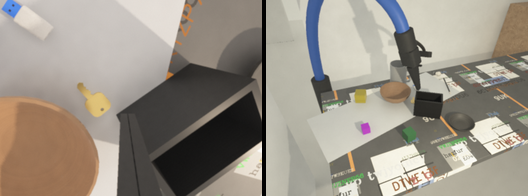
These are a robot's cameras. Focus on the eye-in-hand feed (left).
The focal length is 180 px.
The depth at the bin at x=209, y=142 is 192 millimetres.
The depth at the plug at x=28, y=19 is 138 millimetres.
The depth at the spot at pixel x=260, y=79 is 251 millimetres.
The depth at the spot at pixel x=219, y=54 is 222 millimetres.
The depth at the bowl at x=11, y=161 is 184 millimetres.
The depth at the key at x=94, y=101 is 190 millimetres.
